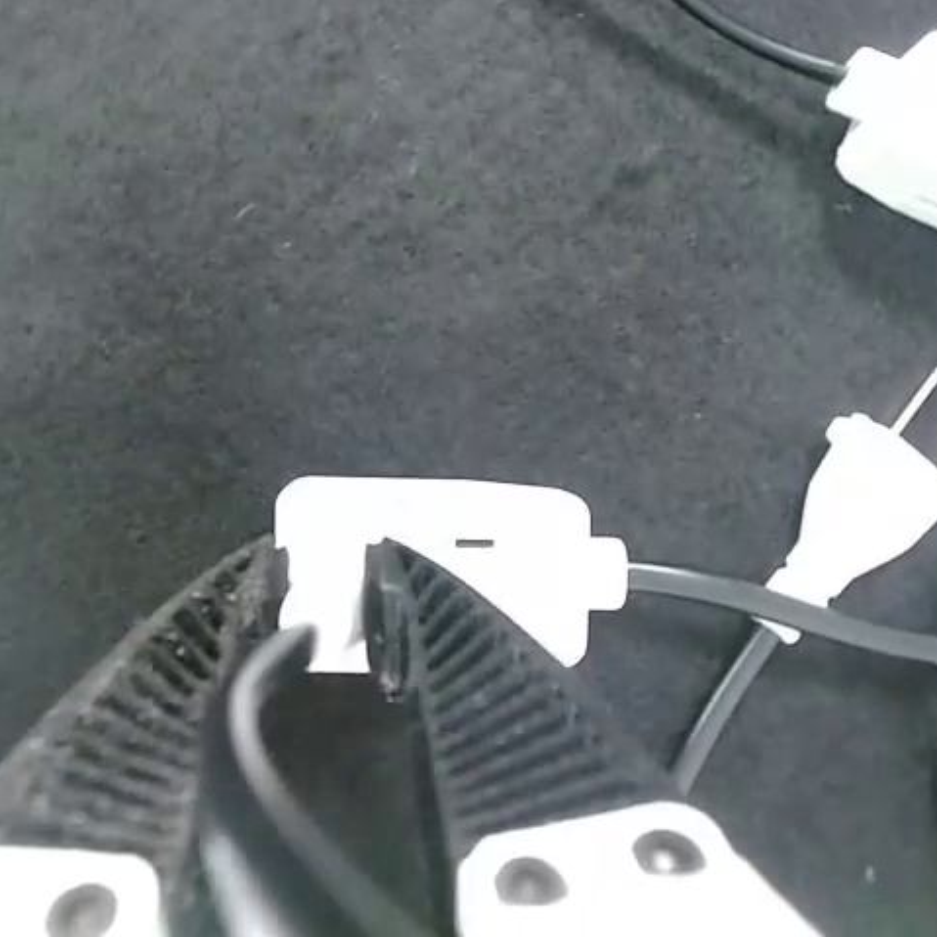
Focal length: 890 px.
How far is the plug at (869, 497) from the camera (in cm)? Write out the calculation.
Actual size ~ 2.3 cm
Opposite edges: (826, 433), (906, 551)
Apparent size = sqrt((906 - 826)**2 + (551 - 433)**2) = 143 px
Distance = focal length * actual size / apparent size = 890 * 2.3 / 143 = 14.3 cm
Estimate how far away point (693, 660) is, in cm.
15.6
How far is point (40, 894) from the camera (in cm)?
7.1
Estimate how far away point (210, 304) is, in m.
0.156
